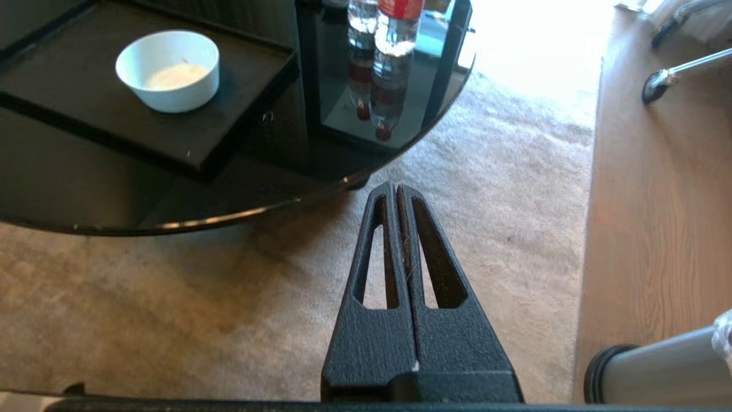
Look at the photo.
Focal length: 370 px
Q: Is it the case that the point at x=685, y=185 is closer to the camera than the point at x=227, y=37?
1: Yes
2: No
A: 2: No
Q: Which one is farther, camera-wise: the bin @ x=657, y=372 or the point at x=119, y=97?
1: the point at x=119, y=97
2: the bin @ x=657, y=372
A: 2: the bin @ x=657, y=372
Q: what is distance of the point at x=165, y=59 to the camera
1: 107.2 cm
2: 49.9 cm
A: 2: 49.9 cm
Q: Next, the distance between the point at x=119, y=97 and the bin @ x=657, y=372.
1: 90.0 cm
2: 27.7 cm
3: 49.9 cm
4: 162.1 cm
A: 1: 90.0 cm
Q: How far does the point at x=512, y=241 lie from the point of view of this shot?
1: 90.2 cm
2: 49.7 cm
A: 1: 90.2 cm
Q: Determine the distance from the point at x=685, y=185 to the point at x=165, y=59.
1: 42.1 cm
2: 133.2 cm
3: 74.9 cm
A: 2: 133.2 cm
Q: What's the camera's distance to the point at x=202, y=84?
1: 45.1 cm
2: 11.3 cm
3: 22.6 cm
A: 1: 45.1 cm
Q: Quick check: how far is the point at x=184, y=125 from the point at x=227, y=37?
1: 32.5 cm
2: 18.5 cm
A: 2: 18.5 cm
